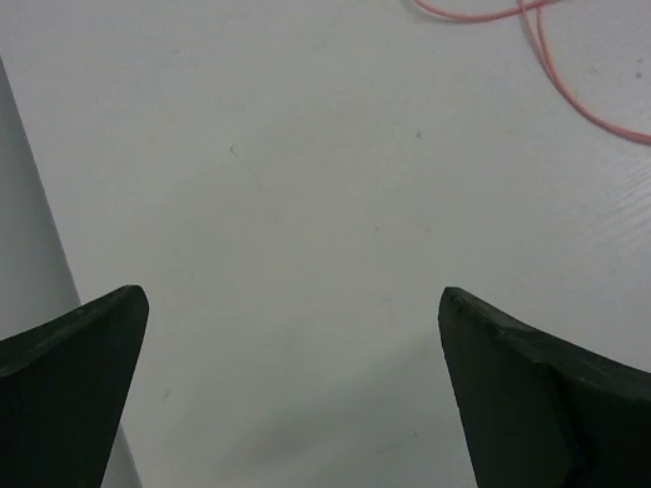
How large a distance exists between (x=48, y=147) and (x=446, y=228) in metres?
0.348

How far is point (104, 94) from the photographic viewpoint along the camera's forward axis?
1.243ft

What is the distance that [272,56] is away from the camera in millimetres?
309

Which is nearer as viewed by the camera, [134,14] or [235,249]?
[235,249]

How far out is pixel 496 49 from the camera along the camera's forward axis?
0.815ft

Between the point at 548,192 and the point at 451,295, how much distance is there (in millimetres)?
126

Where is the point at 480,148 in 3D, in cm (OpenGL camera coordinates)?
(7.8, 4.9, -24.9)

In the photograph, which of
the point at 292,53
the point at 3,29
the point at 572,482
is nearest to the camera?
the point at 572,482

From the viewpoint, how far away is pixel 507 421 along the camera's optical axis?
0.101 metres

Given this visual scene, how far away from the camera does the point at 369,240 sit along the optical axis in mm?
273

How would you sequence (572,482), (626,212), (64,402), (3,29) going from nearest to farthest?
(572,482) < (64,402) < (626,212) < (3,29)

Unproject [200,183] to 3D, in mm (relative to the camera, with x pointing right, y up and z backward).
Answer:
(-85, 42, -329)

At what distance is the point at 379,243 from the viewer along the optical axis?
27.0 cm

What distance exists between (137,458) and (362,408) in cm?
18.2

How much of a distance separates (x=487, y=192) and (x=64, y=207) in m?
0.333

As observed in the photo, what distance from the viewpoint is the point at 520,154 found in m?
0.241

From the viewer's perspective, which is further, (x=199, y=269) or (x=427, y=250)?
(x=199, y=269)

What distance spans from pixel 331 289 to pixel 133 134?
0.200 metres

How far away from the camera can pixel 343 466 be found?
0.271 metres

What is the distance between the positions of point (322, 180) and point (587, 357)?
212mm

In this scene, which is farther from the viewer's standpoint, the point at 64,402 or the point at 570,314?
the point at 570,314

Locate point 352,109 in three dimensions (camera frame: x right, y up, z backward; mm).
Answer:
(15, 78, -282)

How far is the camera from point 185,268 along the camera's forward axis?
1.083ft
